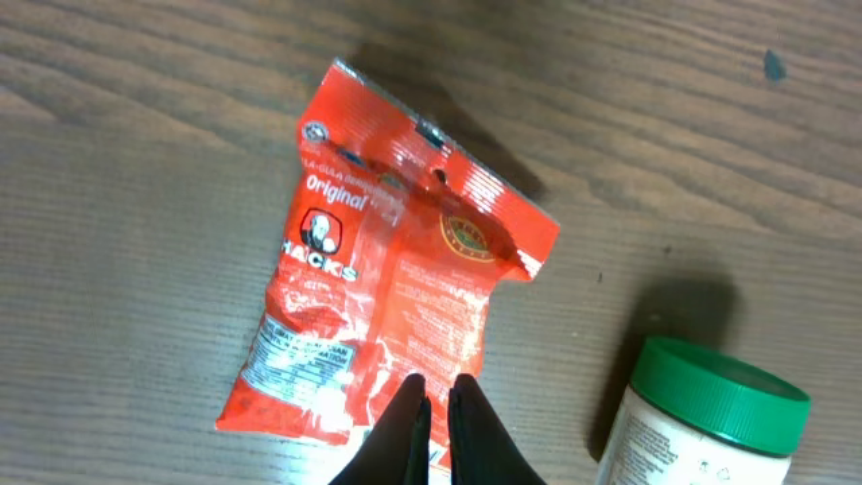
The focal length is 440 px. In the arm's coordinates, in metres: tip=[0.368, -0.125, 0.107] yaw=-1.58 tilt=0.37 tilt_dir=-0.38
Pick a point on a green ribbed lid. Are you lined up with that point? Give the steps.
Green ribbed lid: at (714, 391)
Going straight down, the gripper lands at: (402, 299)
Gap right in the picture ~ 0.124 m
Gap up in the picture ~ -0.034 m
Picture right, in the arm's axes = (cos(yaw), sin(yaw)) = (cos(-1.58), sin(-1.58)) = (-0.009, -1.000)
Picture up, in the arm's axes = (-sin(yaw), cos(yaw)) = (1.000, -0.009)
Move = gap right * picture right + gap up * picture up = 0.124 * (-0.009, -1.000) + (-0.034) * (1.000, -0.009) = (-0.035, -0.124) m
New position = tip + move = (0.368, -0.125) + (-0.035, -0.124) = (0.333, -0.249) m
Length of the move = sqrt((-0.035)**2 + (-0.124)**2) = 0.129 m
Lined up (within 0.02 m)? 0.129 >= 0.02, so no
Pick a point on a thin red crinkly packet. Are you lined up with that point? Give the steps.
Thin red crinkly packet: at (411, 229)
Going straight down, the gripper lands at: (402, 299)
Gap right in the picture ~ 0.004 m
Gap up in the picture ~ 0.030 m
Picture right, in the arm's axes = (cos(yaw), sin(yaw)) = (cos(-1.58), sin(-1.58)) = (-0.009, -1.000)
Picture up, in the arm's axes = (-sin(yaw), cos(yaw)) = (1.000, -0.009)
Move = gap right * picture right + gap up * picture up = 0.004 * (-0.009, -1.000) + 0.030 * (1.000, -0.009) = (0.030, -0.004) m
New position = tip + move = (0.368, -0.125) + (0.030, -0.004) = (0.398, -0.129) m
Length of the move = sqrt(0.030**2 + (-0.004)**2) = 0.030 m
Lined up (within 0.02 m)? 0.030 >= 0.02, so no
